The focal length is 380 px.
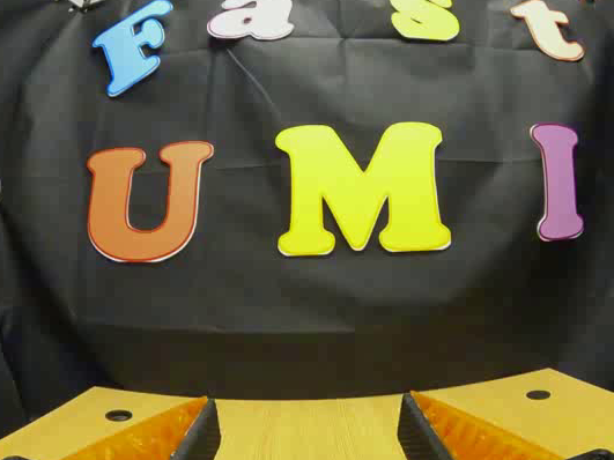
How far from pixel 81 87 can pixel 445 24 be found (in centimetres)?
90.5

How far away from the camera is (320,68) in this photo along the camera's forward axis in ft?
2.41

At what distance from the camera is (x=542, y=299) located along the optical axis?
675mm

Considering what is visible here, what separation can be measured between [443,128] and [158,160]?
59.4 cm

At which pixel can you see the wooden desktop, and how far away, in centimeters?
(294,451), 44.9 centimeters

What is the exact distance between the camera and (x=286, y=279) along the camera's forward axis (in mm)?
676

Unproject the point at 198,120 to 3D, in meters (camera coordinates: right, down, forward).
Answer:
(-0.226, -0.260, 0.717)

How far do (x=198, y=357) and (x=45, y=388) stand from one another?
377 mm

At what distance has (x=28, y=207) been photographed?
0.60 metres

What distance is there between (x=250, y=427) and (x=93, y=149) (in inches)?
27.95

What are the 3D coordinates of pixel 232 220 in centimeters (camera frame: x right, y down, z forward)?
(-14.0, -2.2, 68.9)

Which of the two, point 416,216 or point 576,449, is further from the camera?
point 416,216

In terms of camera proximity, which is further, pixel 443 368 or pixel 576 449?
pixel 443 368

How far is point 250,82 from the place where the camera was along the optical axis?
728 millimetres

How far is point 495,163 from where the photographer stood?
69.4 centimetres

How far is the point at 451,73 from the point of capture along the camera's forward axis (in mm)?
738

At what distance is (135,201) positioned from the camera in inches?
27.04
